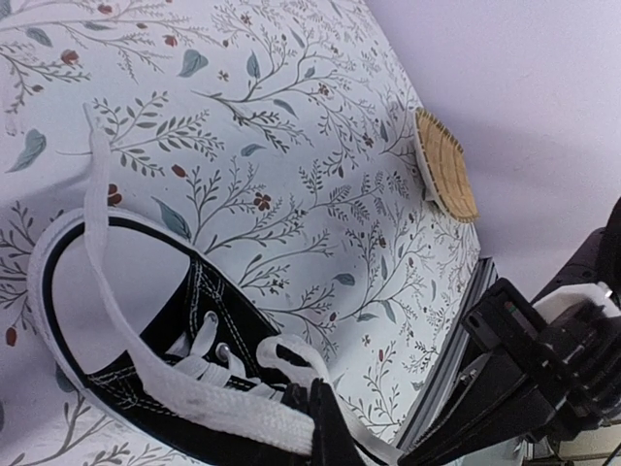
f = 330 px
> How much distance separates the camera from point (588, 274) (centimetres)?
I'd estimate 15.1 centimetres.
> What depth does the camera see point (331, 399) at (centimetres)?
8.1 centimetres.
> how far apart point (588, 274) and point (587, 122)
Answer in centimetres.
Estimated: 45.6 centimetres.
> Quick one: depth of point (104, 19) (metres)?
I'd estimate 0.162 metres.
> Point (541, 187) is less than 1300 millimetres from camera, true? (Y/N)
Y
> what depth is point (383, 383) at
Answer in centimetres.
It's 26.4 centimetres away.
